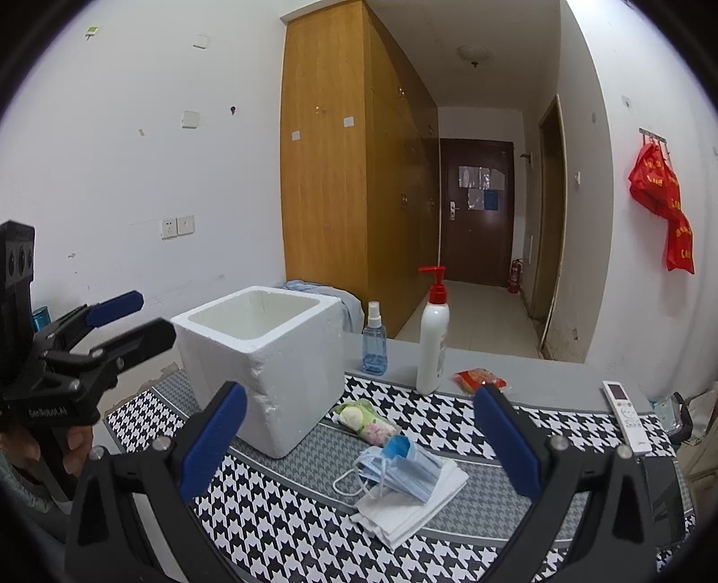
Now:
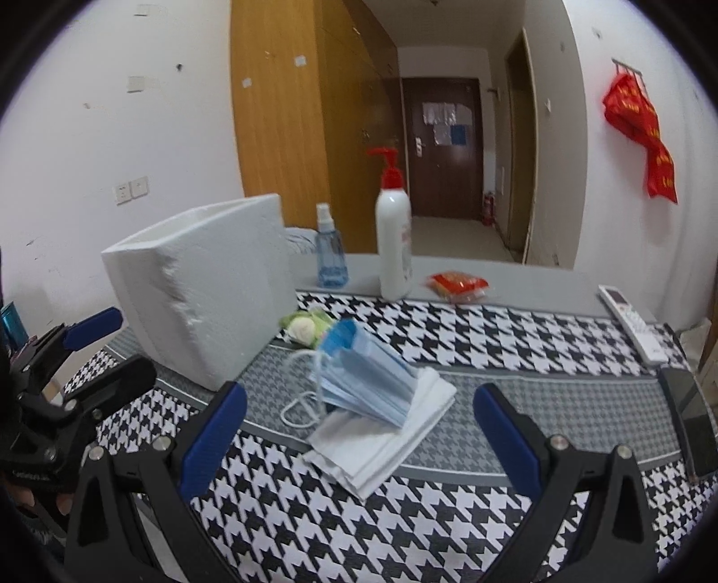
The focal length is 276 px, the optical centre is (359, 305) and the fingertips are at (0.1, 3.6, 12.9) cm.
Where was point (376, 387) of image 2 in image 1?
[415, 478]
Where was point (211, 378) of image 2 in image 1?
[275, 450]
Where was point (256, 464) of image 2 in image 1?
[311, 520]
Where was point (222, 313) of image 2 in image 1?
[290, 402]
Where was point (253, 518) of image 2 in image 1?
[308, 558]
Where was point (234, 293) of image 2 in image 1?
[301, 386]
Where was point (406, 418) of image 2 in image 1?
[430, 496]
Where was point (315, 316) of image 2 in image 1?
[363, 407]
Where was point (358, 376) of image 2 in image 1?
[405, 472]
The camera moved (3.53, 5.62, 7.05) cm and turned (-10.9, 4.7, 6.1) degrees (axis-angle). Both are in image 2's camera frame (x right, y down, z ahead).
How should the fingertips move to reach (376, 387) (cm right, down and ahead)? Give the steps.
Same point in image 1: (415, 478)
Lens distortion: too large to triangulate
Depth by eye ≈ 16.9 cm
Right of the camera ≈ 1.1 cm
Down from the camera ≈ 5.2 cm
From the fingertips = (right, down, depth) − fingertips = (1.1, 5.2, 16.9) − (0.1, 3.6, 12.9) = (1.0, 1.6, 4.0) cm
Between the fingers? no
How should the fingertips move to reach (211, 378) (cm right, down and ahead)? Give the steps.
Same point in image 1: (275, 450)
Lens distortion: too large to triangulate
Depth by eye ≈ 23.5 cm
Right of the camera ≈ -14.5 cm
Down from the camera ≈ 7.2 cm
From the fingertips = (right, down, depth) − fingertips = (-14.5, 7.2, 23.5) − (0.1, 3.6, 12.9) = (-14.6, 3.6, 10.6) cm
Between the fingers? no
